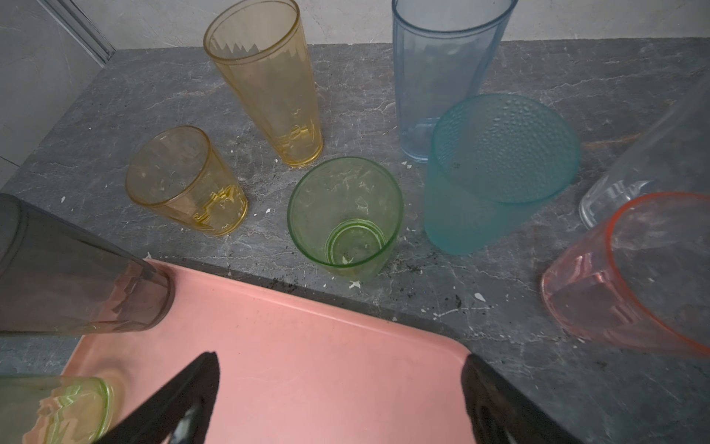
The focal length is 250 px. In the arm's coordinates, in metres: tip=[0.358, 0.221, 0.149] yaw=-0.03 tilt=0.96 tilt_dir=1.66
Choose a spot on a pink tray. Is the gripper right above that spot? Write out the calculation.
Pink tray: at (331, 375)
Going straight down, the gripper lands at: (363, 361)
Offset right in the picture ≈ -0.028 m
Offset up in the picture ≈ -0.010 m
Picture right, in the arm's axes = (cos(yaw), sin(yaw)) = (cos(-0.03), sin(-0.03)) = (1.000, -0.030)
Picture up, in the arm's axes = (-sin(yaw), cos(yaw)) = (0.030, 1.000)
Move = offset right × picture right + offset up × picture up = -0.028 × (1.000, -0.030) + (-0.010) × (0.030, 1.000) = (-0.028, -0.009) m
Target = tip + move = (0.358, 0.221) + (-0.028, -0.009) = (0.330, 0.212) m
Distance to move = √((-0.028)² + (-0.009)²) = 0.029 m
Lined up (within 0.02 m)? 0.029 ≥ 0.02, so no
